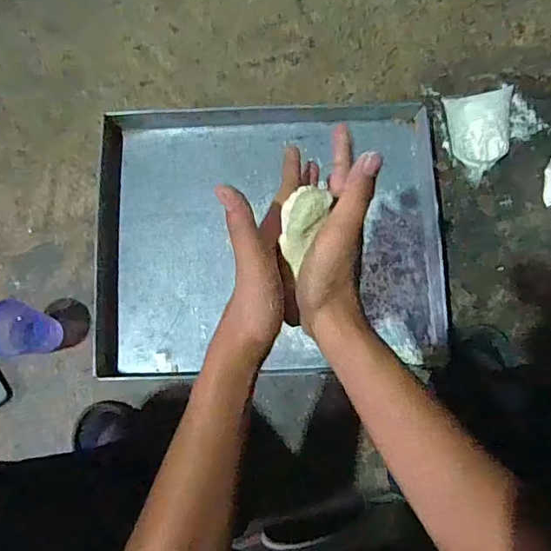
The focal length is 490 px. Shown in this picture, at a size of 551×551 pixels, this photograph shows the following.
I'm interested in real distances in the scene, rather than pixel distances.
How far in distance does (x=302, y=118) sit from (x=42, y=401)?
608 mm

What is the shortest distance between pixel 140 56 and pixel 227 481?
0.760 m

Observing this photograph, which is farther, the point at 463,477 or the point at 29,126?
the point at 29,126

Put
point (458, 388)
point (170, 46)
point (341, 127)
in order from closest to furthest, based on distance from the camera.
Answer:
1. point (341, 127)
2. point (458, 388)
3. point (170, 46)

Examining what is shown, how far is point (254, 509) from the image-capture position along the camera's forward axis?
72.0cm

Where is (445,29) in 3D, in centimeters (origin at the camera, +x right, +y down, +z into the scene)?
(30.4, -43.9, 88.2)

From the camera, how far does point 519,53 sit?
85.1 cm

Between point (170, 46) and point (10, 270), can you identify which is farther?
point (170, 46)

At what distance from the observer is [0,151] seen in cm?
82.5

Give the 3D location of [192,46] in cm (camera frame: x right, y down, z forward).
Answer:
(-14.6, -40.2, 86.9)

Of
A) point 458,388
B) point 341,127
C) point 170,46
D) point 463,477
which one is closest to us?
point 463,477

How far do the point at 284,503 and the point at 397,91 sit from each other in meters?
0.697

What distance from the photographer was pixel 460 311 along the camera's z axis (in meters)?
0.766

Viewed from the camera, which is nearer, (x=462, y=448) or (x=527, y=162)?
(x=462, y=448)

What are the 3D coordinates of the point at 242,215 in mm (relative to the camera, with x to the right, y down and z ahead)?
(-21, -40, 326)

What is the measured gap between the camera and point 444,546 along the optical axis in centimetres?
35.8

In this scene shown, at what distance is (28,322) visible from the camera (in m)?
0.747

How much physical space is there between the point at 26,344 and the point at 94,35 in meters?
0.543

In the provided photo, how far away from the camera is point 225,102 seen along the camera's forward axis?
84.4 centimetres

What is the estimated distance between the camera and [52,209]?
0.801m

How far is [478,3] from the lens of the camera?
0.883 meters

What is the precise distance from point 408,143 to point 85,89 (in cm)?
55.1

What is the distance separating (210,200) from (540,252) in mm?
534
